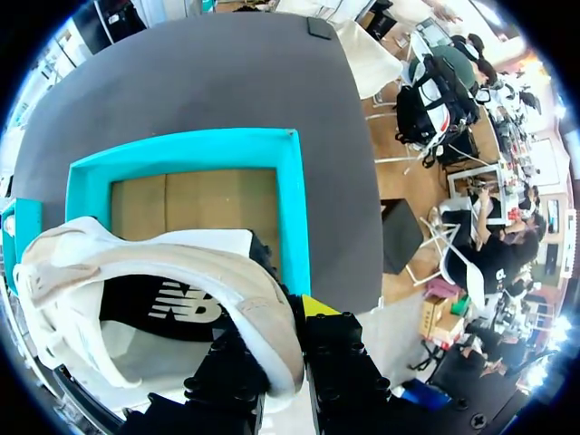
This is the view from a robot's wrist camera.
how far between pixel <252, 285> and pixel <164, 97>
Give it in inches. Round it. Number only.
18
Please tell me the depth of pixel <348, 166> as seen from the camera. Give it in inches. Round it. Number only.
15
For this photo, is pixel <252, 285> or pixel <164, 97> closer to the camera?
pixel <252, 285>
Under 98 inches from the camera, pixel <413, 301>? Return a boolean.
true
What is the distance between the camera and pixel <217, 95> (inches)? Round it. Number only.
13
